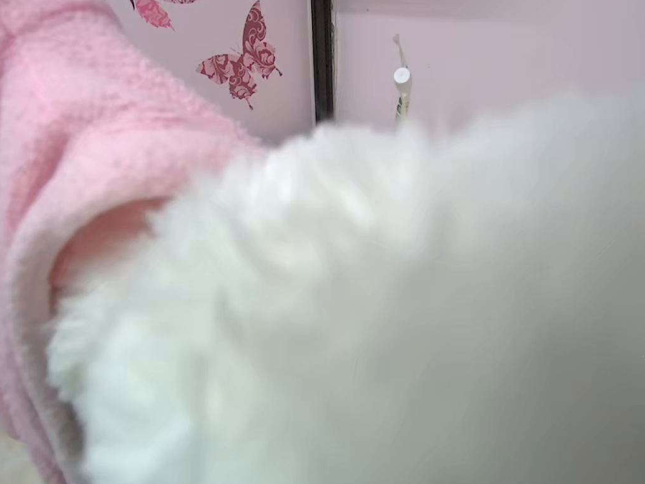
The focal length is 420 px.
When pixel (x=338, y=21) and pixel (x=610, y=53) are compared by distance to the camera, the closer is pixel (x=610, y=53).
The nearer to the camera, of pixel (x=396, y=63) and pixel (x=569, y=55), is pixel (x=569, y=55).
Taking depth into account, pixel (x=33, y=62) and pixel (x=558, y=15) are six hundred sixty-seven millimetres apart.
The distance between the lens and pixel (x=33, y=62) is seventy millimetres.
